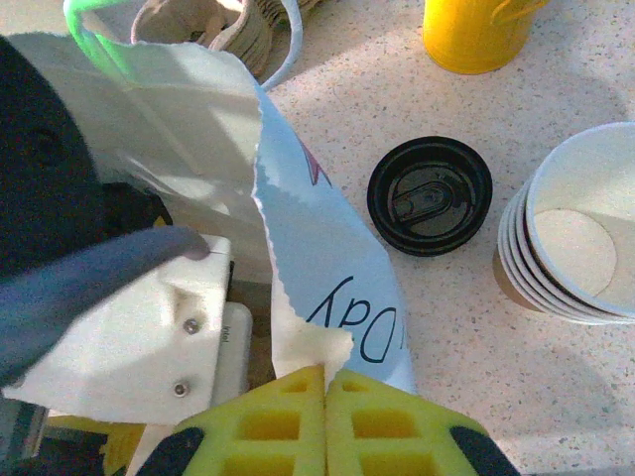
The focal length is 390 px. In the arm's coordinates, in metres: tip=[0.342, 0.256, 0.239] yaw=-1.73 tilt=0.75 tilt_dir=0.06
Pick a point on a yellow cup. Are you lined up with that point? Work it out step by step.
Yellow cup: pixel (472, 37)
Where the gripper would land if it went straight down: (381, 360)
Error right in the image ≈ 0.088 m
Error up in the image ≈ 0.247 m
Image right, in the arm's axes = (cos(yaw), sin(yaw)) = (cos(-1.73), sin(-1.73)) = (-0.159, -0.987)
Image up, in the arm's axes = (-sin(yaw), cos(yaw)) = (0.987, -0.159)
Move = error right · image right + error up · image up = 0.088 · (-0.159, -0.987) + 0.247 · (0.987, -0.159) = (0.230, -0.126) m
Goal = tip + move = (0.342, 0.256) + (0.230, -0.126) = (0.572, 0.130) m
Distance to move = √(0.230² + (-0.126)²) = 0.262 m
Lined up (within 0.02 m)? 0.262 ≥ 0.02, so no
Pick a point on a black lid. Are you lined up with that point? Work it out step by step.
Black lid: pixel (429, 197)
Where the gripper would land if it went straight down: (381, 360)
Error right in the image ≈ 0.044 m
Error up in the image ≈ 0.123 m
Image right, in the arm's axes = (cos(yaw), sin(yaw)) = (cos(-1.73), sin(-1.73)) = (-0.159, -0.987)
Image up, in the arm's axes = (-sin(yaw), cos(yaw)) = (0.987, -0.159)
Move = error right · image right + error up · image up = 0.044 · (-0.159, -0.987) + 0.123 · (0.987, -0.159) = (0.114, -0.063) m
Goal = tip + move = (0.342, 0.256) + (0.114, -0.063) = (0.456, 0.193) m
Distance to move = √(0.114² + (-0.063)²) = 0.130 m
Lined up (within 0.02 m)? 0.130 ≥ 0.02, so no
